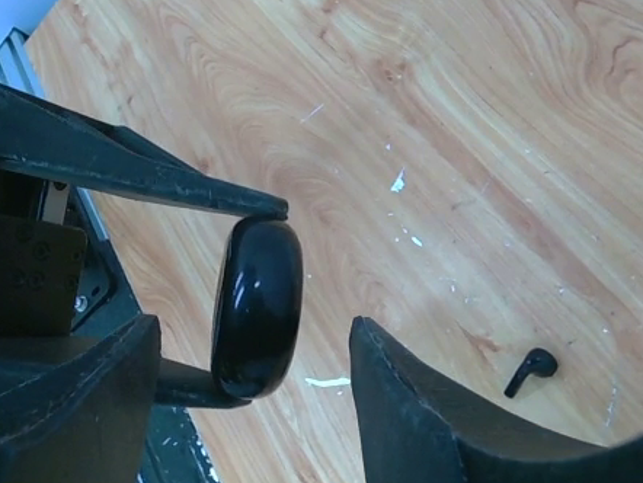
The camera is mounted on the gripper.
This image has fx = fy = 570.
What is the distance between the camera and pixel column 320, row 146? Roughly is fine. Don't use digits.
Forty-two centimetres.
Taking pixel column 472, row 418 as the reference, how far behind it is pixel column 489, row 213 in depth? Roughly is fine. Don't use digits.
Twenty-six centimetres.
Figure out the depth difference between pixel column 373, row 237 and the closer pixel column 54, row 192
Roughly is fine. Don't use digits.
Nineteen centimetres.
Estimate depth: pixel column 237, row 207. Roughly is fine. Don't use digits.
Fifteen centimetres.
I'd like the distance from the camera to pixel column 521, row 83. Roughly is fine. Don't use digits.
Thirty-six centimetres.
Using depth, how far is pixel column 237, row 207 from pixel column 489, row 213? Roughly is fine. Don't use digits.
Twenty-three centimetres.
